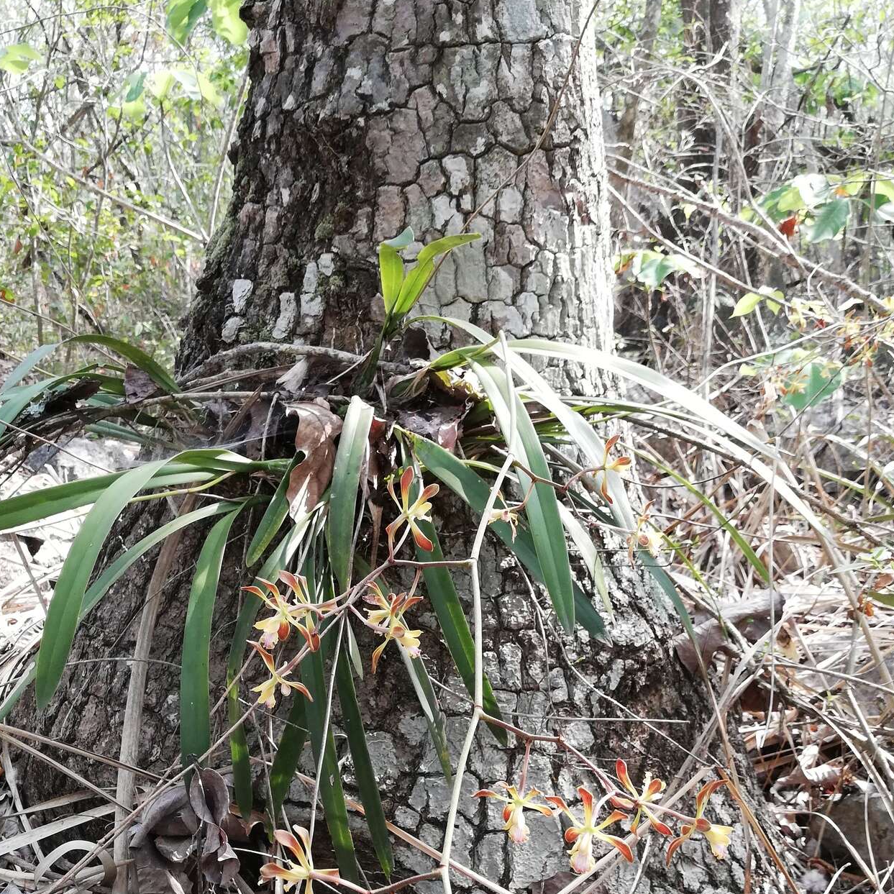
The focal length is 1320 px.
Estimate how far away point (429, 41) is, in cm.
105.5
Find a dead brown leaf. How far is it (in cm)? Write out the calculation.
Position in the image: (313, 453)
Endpoints: (298, 520), (321, 399)
Span in pixels = sqrt((321 - 298)^2 + (520 - 399)^2) = 123 px
Real span: about 8.7 cm
Depth = focal length * real span / span in pixels = 1320 * 8.7 / 123 = 93.4 cm
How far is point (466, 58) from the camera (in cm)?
105.6
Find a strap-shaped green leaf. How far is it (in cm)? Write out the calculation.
Position in the image: (534, 493)
Endpoints: (499, 370), (569, 631)
Span in pixels = sqrt((569 - 499)^2 + (631 - 370)^2) = 270 px
Real span: about 18.4 cm
Depth = focal length * real span / span in pixels = 1320 * 18.4 / 270 = 90.0 cm
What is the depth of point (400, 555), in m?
0.974
